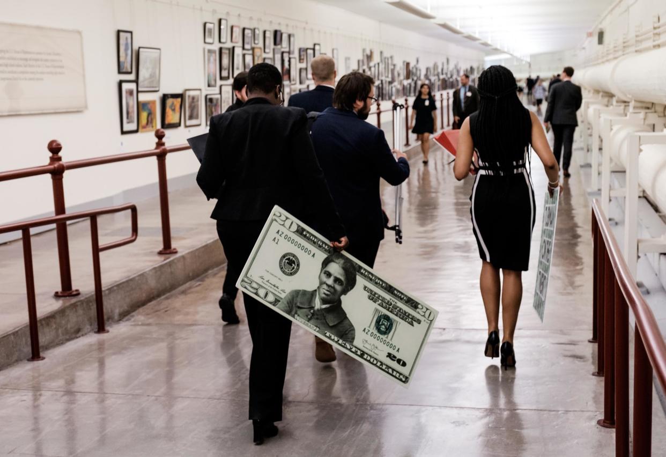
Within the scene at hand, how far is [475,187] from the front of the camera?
4695 millimetres

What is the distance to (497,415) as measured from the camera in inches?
157

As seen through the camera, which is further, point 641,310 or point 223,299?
point 223,299

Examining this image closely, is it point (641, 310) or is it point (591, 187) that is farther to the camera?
point (591, 187)

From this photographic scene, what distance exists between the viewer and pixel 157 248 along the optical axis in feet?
24.7

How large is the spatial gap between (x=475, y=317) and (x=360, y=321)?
213 centimetres

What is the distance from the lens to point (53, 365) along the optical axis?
16.5 ft

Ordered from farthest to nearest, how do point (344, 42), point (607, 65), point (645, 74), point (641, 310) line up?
point (344, 42) → point (607, 65) → point (645, 74) → point (641, 310)

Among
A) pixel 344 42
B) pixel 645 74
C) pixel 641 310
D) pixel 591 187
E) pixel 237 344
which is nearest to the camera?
pixel 641 310

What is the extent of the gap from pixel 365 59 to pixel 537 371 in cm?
2047

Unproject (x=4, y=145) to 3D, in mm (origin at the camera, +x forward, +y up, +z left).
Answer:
(8477, 794, 3129)

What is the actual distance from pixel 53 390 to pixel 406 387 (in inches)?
72.3

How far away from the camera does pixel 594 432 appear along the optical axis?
12.2 ft

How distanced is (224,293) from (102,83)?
17.6 ft

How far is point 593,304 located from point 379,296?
5.77 ft

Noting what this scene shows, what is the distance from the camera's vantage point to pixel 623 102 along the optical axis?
14.2 m

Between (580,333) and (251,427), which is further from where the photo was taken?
(580,333)

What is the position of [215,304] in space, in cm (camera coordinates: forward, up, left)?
(648, -56, 86)

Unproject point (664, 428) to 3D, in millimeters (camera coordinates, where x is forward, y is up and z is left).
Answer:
(3697, -832, -1376)

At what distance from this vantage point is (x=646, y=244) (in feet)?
20.2

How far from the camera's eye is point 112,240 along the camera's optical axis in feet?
26.2

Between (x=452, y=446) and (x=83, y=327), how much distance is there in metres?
2.96

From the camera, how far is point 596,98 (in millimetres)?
20922
